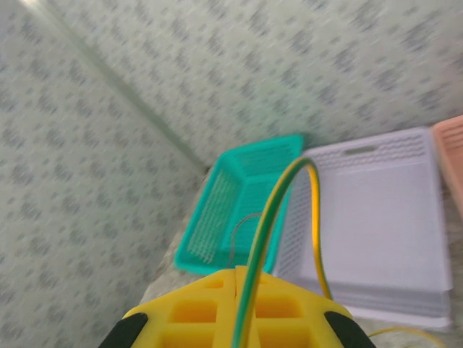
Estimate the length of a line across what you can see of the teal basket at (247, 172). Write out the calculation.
Physical size ≈ 35.8 cm
Edge pixels: (201, 273), (267, 140)
Apparent size = √((267 - 201)² + (273 - 140)²) = 148 px
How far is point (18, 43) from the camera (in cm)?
66.8
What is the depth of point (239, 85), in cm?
67.2
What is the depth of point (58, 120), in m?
0.721
